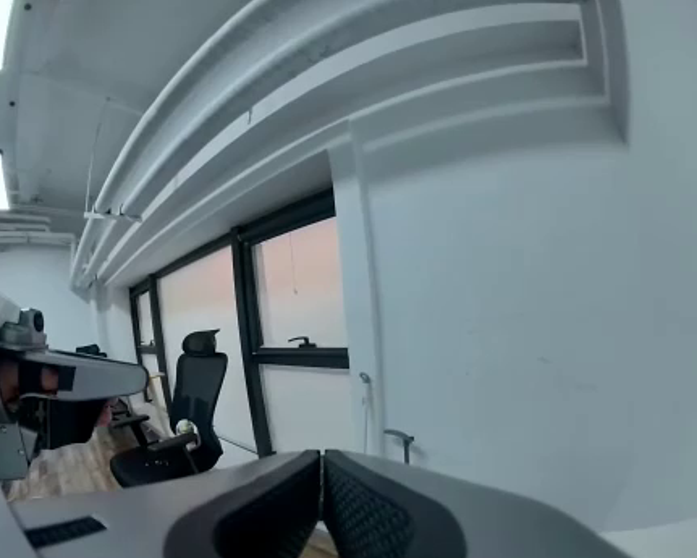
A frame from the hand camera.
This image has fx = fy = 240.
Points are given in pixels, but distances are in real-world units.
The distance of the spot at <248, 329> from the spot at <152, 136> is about 1.2 m.
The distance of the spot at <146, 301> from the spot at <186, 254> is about 1.3 m.
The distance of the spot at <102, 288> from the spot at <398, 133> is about 4.4 m.
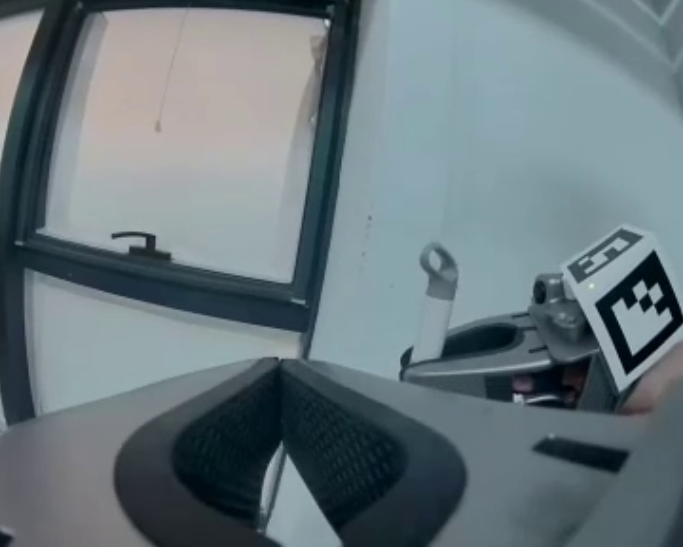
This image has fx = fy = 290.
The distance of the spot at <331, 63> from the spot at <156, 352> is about 0.9 m.
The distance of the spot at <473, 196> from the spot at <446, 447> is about 0.5 m.
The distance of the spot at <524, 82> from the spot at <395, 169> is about 0.3 m.
